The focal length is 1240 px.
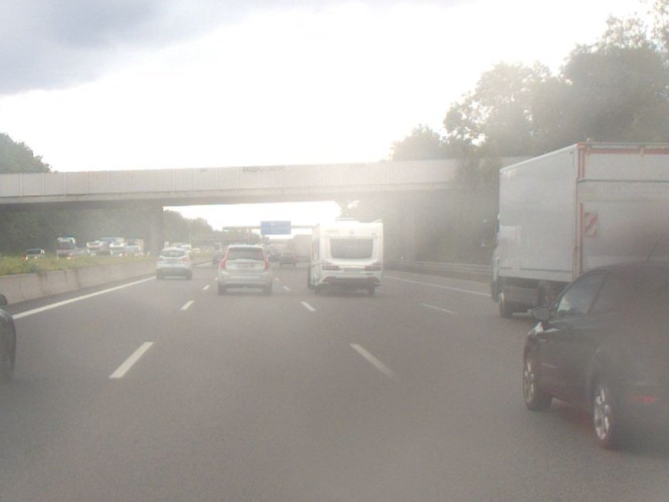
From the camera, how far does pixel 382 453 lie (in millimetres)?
9368

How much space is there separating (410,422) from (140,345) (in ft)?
30.5

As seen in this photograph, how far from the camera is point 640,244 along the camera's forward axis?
75.3ft

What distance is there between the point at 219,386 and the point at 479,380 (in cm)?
310

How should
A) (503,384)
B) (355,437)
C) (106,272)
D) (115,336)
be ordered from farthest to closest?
(106,272) > (115,336) > (503,384) > (355,437)

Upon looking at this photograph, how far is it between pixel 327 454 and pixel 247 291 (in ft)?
110

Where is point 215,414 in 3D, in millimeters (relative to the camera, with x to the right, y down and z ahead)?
(-1097, 1446, 11413)

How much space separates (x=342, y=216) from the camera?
4497 centimetres

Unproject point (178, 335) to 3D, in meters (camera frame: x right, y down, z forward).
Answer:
(-2.80, 1.45, 22.03)

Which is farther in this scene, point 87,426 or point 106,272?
point 106,272

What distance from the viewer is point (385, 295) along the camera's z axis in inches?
1688

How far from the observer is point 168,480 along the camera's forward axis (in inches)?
323

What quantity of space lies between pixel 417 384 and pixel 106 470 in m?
6.52

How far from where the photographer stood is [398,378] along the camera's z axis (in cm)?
1510

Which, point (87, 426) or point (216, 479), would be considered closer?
point (216, 479)

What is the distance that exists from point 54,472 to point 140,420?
2388 millimetres

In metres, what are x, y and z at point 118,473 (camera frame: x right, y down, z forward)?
(-1.48, 1.45, 8.40)

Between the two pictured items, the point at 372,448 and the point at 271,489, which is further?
the point at 372,448

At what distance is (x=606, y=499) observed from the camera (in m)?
7.85

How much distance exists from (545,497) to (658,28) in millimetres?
16681

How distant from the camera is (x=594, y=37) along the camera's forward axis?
75.2 ft

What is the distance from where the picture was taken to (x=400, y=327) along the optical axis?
24985 mm

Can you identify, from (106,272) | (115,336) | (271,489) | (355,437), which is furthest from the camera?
(106,272)
